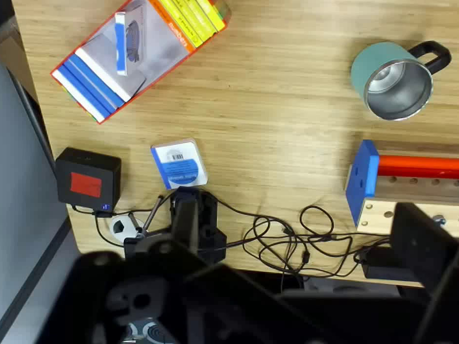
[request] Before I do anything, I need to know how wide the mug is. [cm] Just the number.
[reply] 11.4
